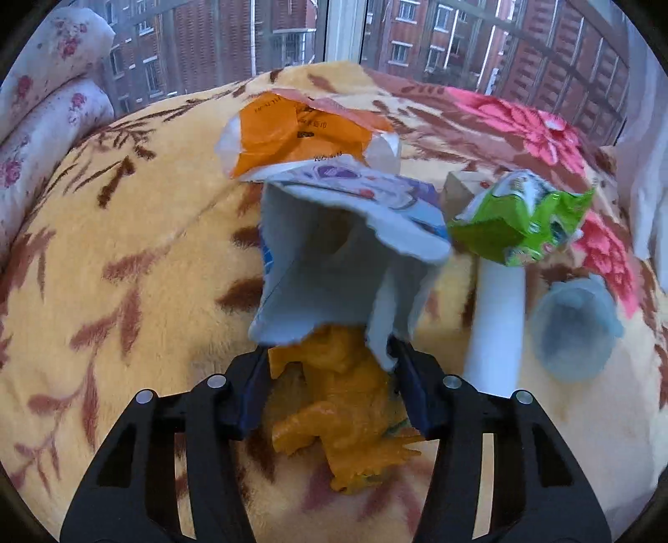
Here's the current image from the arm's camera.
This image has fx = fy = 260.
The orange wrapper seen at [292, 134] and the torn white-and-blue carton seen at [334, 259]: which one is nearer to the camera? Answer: torn white-and-blue carton
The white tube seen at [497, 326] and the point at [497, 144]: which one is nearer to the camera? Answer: white tube seen at [497, 326]
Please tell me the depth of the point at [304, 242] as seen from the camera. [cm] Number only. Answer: 7.9
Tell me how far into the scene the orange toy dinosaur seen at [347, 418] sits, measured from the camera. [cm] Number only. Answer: 8.3
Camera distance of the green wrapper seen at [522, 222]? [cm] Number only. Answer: 8.4
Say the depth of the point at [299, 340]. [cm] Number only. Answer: 8.7
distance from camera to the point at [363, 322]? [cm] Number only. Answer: 9.3
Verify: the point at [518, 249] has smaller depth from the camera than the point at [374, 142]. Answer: Yes.
